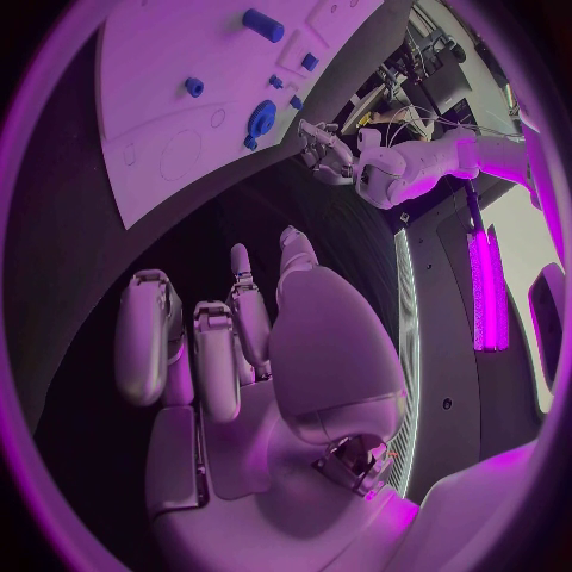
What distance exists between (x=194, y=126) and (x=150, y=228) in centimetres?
14.6

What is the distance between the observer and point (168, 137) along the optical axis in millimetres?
119

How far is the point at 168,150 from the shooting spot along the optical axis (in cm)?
13.2

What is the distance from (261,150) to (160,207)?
10.70 inches

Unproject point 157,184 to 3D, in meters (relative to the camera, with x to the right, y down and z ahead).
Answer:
(-0.157, -0.104, 0.153)

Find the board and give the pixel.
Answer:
(155, 85)

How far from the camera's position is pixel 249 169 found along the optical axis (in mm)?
384

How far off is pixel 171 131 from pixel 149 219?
0.12m

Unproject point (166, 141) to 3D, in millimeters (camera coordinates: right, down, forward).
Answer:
(-124, -125, 120)

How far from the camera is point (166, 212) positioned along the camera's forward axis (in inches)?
8.52

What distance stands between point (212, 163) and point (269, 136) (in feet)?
0.54

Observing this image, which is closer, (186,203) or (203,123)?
(203,123)

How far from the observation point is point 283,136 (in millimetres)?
357

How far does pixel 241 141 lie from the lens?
0.787ft

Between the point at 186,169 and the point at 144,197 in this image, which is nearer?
the point at 144,197

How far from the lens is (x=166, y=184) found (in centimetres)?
16.7

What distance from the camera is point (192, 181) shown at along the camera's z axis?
0.21 metres

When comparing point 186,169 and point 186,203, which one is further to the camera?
point 186,203
